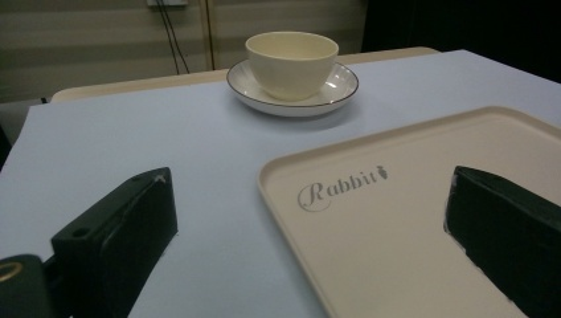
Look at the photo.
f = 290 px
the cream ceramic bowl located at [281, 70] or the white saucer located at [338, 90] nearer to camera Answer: cream ceramic bowl
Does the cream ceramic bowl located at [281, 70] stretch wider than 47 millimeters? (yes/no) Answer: Yes.
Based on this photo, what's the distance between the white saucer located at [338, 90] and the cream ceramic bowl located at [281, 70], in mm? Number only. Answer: 108
